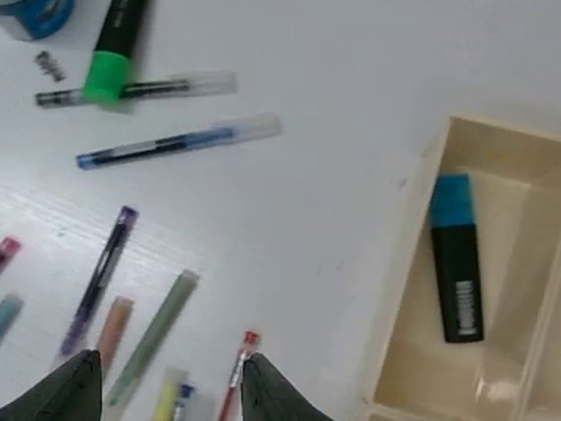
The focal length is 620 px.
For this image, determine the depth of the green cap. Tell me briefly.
The range from the camera to the green cap is 41.6 cm.
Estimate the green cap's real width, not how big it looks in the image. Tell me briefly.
The width across the green cap works out to 2.6 cm.
